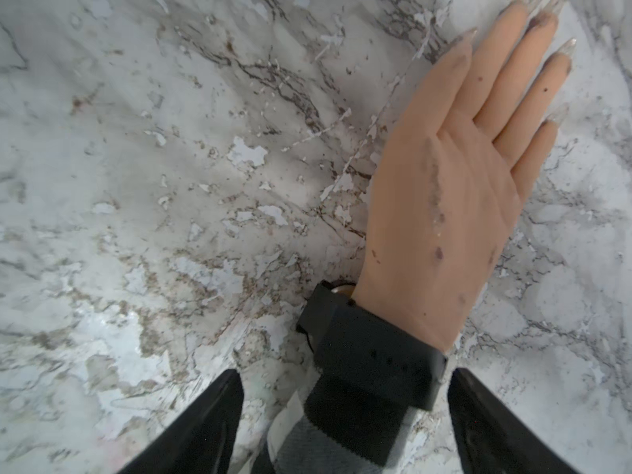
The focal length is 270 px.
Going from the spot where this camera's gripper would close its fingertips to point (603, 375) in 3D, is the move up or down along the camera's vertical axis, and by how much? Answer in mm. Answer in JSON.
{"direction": "down", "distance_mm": 70}

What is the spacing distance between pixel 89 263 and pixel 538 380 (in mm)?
299

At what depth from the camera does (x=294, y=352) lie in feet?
0.46

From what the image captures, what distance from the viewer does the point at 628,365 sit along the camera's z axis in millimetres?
235

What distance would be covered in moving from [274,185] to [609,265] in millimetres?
288

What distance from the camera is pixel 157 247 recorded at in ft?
0.39

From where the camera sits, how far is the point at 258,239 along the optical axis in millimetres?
128

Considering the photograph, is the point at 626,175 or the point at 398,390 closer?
the point at 398,390

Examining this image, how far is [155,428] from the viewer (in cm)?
12.7

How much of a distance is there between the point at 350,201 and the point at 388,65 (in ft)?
0.22

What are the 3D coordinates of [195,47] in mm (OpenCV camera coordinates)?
(-49, -72, 113)

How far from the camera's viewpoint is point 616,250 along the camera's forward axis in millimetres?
207

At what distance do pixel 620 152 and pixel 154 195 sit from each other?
327 mm

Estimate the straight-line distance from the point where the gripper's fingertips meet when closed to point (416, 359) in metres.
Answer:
0.03

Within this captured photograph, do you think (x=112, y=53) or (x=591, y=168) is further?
(x=591, y=168)

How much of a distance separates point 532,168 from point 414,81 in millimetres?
86

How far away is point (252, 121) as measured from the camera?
0.12 m

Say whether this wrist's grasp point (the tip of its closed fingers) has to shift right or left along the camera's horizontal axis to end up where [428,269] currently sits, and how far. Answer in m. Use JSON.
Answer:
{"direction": "right", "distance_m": 0.036}

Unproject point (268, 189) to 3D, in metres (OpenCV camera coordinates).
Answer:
(-0.022, -0.021, 0.127)

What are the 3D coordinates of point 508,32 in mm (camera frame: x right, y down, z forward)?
(100, -99, 128)

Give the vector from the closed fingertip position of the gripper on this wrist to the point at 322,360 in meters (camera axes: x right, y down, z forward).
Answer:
(-0.006, -0.006, 0.007)

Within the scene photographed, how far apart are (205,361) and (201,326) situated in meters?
0.02

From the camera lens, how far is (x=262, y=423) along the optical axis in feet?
0.46

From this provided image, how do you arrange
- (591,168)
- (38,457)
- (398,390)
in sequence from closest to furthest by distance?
(398,390)
(38,457)
(591,168)

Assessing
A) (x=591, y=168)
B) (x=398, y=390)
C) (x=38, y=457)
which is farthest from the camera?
(x=591, y=168)

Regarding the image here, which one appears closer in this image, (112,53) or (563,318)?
(112,53)

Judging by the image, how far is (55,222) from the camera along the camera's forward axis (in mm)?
109
